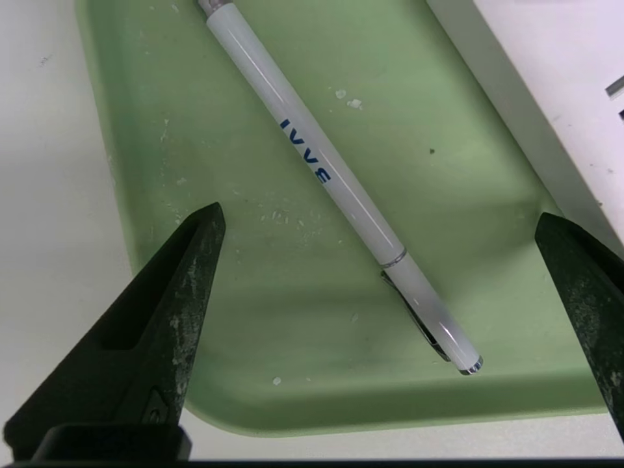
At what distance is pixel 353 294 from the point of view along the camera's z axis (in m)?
0.13

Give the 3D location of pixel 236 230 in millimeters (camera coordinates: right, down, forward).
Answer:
(-22, -1, 130)

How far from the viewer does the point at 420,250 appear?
0.13 m

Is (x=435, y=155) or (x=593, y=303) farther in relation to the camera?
(x=435, y=155)

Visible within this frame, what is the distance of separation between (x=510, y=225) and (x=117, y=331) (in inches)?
4.31

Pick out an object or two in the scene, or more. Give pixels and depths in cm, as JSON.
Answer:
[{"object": "power strip", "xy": [556, 149], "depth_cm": 9.4}, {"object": "pen", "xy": [335, 169], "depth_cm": 11.6}, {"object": "tray", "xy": [269, 415], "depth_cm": 14.5}]

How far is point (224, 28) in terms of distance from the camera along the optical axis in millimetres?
109

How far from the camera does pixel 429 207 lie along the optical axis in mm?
125

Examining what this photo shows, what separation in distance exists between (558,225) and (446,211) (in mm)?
31

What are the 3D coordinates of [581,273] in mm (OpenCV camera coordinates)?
(63, 9, 93)

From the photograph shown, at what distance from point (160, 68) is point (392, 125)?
6.6cm

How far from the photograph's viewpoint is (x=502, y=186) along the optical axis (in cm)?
12.2

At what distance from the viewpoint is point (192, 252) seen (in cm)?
9.9

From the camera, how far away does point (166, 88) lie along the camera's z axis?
0.394ft

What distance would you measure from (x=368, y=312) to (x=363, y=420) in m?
0.04

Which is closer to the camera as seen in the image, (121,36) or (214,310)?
(121,36)

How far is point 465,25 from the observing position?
0.09 m

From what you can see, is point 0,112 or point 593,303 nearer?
point 593,303
